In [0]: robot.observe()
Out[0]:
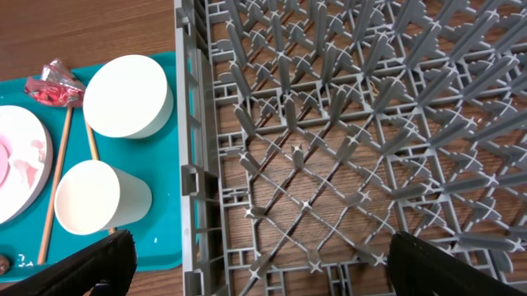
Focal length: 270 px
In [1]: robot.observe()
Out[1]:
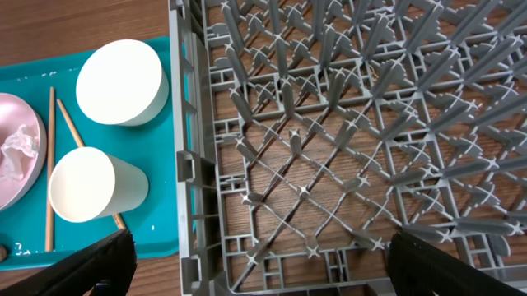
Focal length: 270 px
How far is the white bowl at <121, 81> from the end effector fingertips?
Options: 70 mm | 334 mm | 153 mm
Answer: 334 mm
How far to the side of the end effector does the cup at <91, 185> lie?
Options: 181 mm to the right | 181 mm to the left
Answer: 181 mm to the left
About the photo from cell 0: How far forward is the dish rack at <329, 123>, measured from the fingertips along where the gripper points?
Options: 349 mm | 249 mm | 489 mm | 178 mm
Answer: 249 mm
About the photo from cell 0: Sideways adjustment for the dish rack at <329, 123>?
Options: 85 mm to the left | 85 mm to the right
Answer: 85 mm to the right
